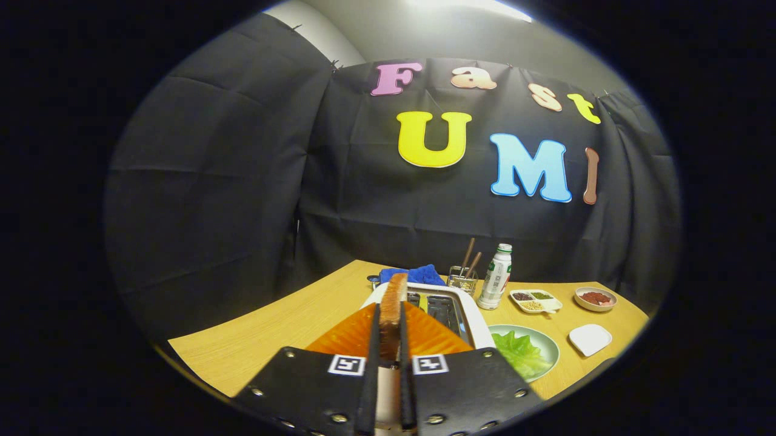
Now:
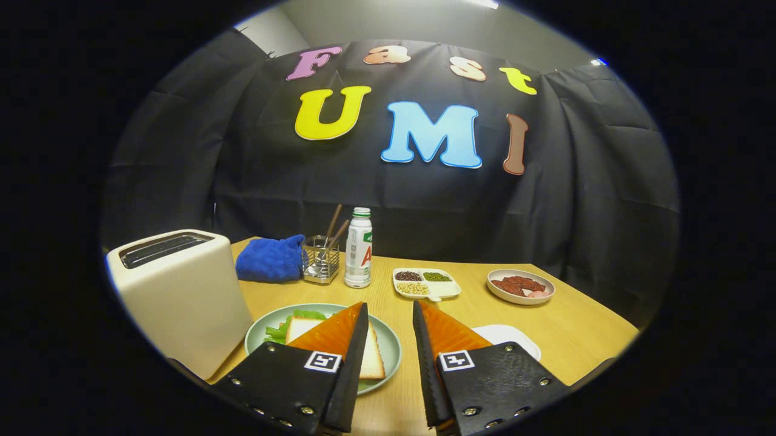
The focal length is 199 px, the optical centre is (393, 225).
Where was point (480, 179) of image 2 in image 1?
[568, 211]
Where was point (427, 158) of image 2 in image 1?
[530, 193]
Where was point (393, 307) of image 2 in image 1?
[524, 321]
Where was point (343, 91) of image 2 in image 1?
[443, 116]
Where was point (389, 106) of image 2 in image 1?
[491, 138]
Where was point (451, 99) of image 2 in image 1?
[541, 132]
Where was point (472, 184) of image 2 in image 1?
[562, 216]
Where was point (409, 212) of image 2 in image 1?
[515, 240]
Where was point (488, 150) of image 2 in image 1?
[574, 184]
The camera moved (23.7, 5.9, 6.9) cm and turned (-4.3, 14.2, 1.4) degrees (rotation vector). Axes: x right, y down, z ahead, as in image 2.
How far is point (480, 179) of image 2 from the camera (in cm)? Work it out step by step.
Same point in image 1: (568, 211)
Lens distortion: too large to triangulate
Estimated depth ≈ 66.9 cm
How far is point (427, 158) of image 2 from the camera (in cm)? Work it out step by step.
Same point in image 1: (530, 193)
Lens distortion: too large to triangulate
Estimated depth ≈ 66.1 cm
